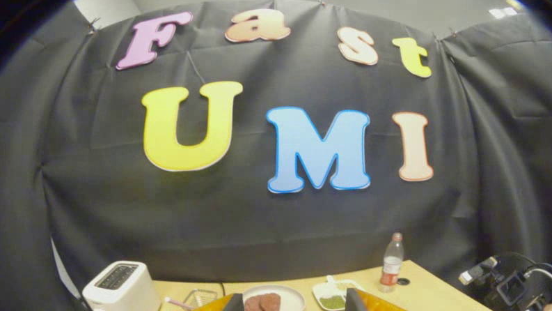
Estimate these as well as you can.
Give the 3D distance separating the toaster at pixel (x=120, y=295) and the bottle at pixel (x=392, y=263). Use centimeters. Round it. Tell me briefly. I'd say 78 centimetres.
I'd like to know which is nearer the camera: the bottle at pixel (x=392, y=263) or the point at (x=341, y=212). Tell me briefly. That's the bottle at pixel (x=392, y=263).
distance from camera to the point at (x=280, y=196)? Use centimeters. Round it. Tell me briefly. Roughly 71 centimetres.
How far does the camera sit from the point at (x=159, y=128)? Use centimeters. Round it. Tell me briefly. It's about 67 centimetres away.
